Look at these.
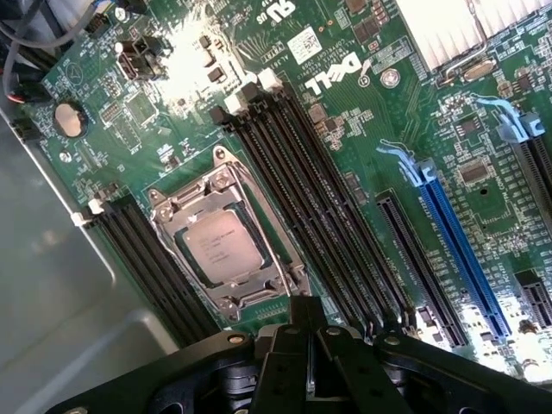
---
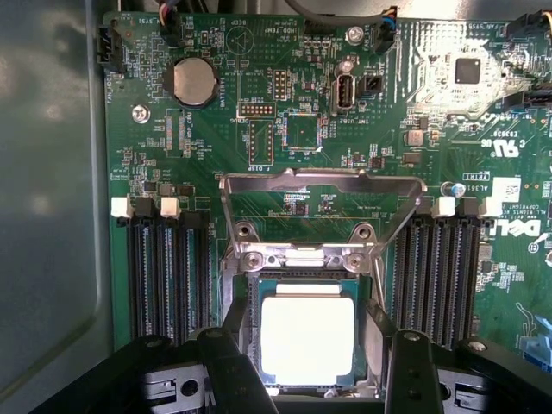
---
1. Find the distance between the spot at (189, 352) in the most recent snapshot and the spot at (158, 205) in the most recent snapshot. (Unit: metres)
Around 0.073 m
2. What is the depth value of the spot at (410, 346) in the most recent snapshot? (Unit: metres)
Around 0.097 m
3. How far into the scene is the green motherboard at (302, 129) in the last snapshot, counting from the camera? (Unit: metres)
Around 0.153 m
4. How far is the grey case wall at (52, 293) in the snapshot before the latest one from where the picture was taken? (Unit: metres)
Around 0.201 m
